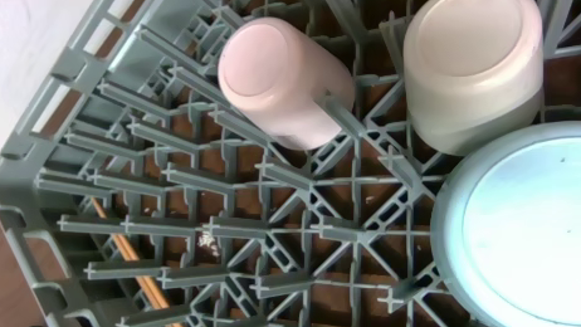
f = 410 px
Is the white cup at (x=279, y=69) less than 4 cm wide?
a: No b: Yes
a
can you tell me if the white cup is down or up from the grey rack at (x=332, y=255) in the picture?
a: up b: down
a
